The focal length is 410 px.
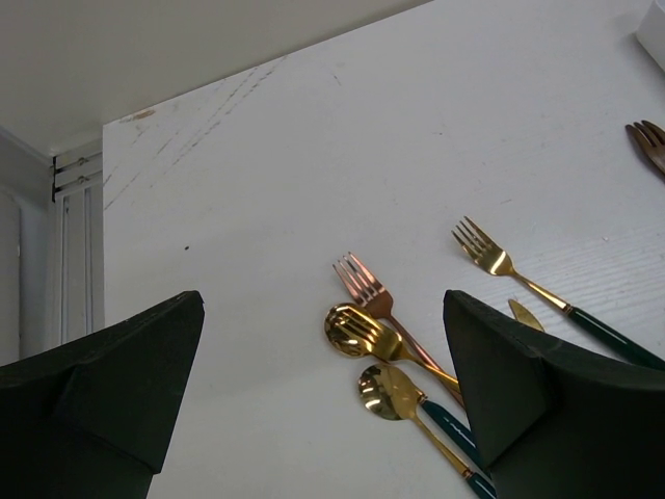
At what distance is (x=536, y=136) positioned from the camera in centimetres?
37.6

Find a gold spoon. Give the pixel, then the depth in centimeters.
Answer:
(390,390), 31.4 centimeters

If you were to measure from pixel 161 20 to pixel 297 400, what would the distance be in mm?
398

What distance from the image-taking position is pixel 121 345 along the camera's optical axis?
96 mm

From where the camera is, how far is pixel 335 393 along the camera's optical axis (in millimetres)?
326

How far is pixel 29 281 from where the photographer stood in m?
0.53

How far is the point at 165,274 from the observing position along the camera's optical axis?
15.92 inches

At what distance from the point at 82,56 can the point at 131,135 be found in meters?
0.10

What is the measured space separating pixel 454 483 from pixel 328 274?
0.19 metres

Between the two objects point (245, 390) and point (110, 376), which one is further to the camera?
point (245, 390)

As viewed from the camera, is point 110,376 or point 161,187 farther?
point 161,187

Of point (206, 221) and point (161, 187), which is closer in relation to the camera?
point (206, 221)

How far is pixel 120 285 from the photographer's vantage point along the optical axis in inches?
16.24

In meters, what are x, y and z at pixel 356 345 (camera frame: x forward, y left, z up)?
(0.328, -0.017, -0.073)

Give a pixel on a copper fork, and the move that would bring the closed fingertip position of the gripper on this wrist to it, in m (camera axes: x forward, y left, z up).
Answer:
[369, 283], offset (0.201, -0.035, -0.008)

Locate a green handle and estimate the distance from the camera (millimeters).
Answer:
[611, 336], 294 millimeters

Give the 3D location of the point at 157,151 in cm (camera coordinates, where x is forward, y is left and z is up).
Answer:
(47.4, 20.9, 12.2)

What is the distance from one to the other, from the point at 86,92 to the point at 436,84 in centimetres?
39.5

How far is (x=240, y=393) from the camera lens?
342 mm

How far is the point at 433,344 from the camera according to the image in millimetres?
324
